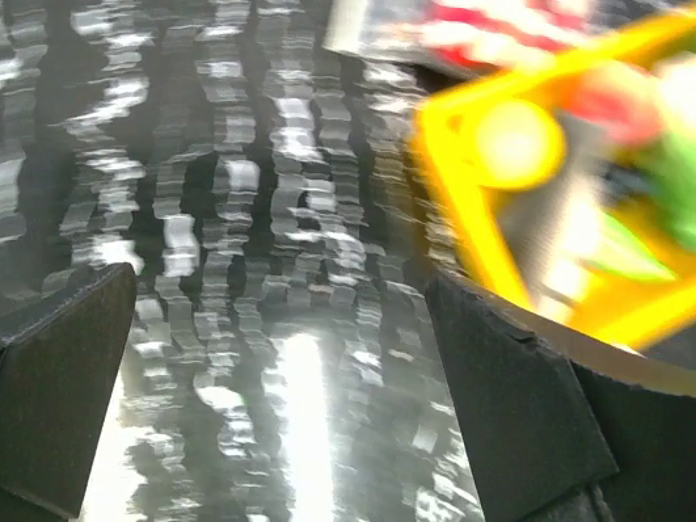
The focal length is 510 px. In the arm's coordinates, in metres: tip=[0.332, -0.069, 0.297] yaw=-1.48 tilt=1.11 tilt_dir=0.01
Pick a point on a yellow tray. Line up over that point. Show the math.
Yellow tray: at (628, 312)
Spot straight below the gripper: (223, 316)
Error right in the image ≈ 0.336 m
Error up in the image ≈ 0.007 m
Image right, in the arm's axes = (cos(yaw), sin(yaw)) = (cos(-1.48), sin(-1.48)) = (0.091, -0.996)
Image up, in the arm's axes = (-sin(yaw), cos(yaw)) = (0.996, 0.091)
Move = error right · image right + error up · image up = 0.336 · (0.091, -0.996) + 0.007 · (0.996, 0.091) = (0.038, -0.334) m
Target = tip + move = (0.332, -0.069) + (0.038, -0.334) = (0.370, -0.403) m
Distance to move = √(0.038² + (-0.334)²) = 0.336 m
Lined up before the move (within 0.02 m)? 0.336 ≥ 0.02, so no
